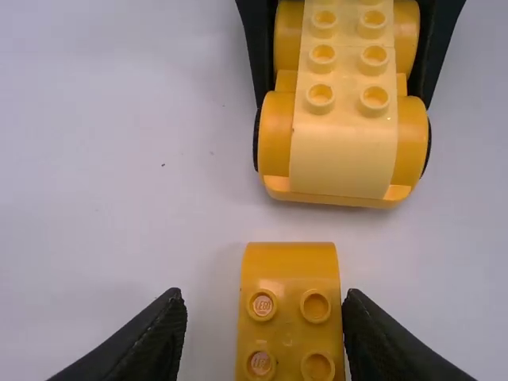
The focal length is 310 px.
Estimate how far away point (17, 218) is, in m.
0.143
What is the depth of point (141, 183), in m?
0.142
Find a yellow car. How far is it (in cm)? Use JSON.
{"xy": [343, 152], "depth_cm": 10.1}
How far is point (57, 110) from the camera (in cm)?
16.5
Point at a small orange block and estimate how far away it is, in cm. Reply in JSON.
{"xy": [290, 266], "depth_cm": 9.5}
